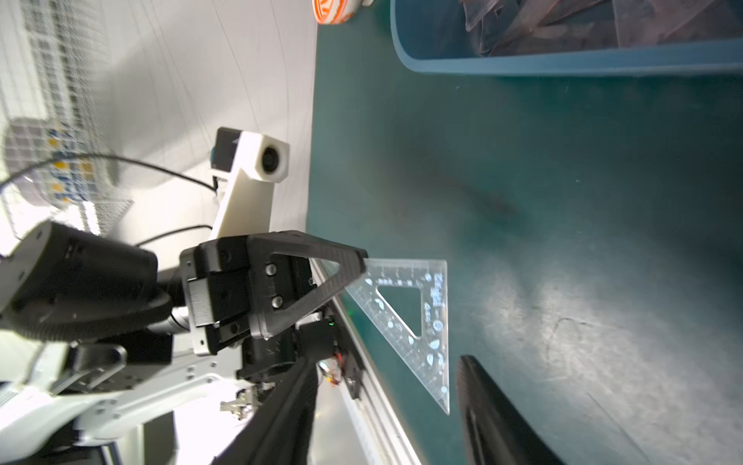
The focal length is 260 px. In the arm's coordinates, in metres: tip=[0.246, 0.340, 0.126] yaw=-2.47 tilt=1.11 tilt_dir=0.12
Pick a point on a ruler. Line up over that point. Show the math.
Ruler: pixel (434, 321)
Where the gripper would land: (552, 323)
Error right in the picture ≈ -0.023 m
Error up in the picture ≈ 0.006 m
Picture right, in the arm's axes = (cos(yaw), sin(yaw)) = (cos(-2.47), sin(-2.47)) = (-0.783, -0.622)
Picture up, in the arm's axes = (-sin(yaw), cos(yaw)) = (0.622, -0.783)
Move = error right × picture right + error up × picture up = -0.023 × (-0.783, -0.622) + 0.006 × (0.622, -0.783) = (0.022, 0.010) m
Goal = tip + move = (0.246, 0.340) + (0.022, 0.010) = (0.268, 0.350) m
Distance to move = √(0.022² + 0.010²) = 0.024 m
Lined up to begin with (within 0.02 m)? 0.024 ≥ 0.02, so no
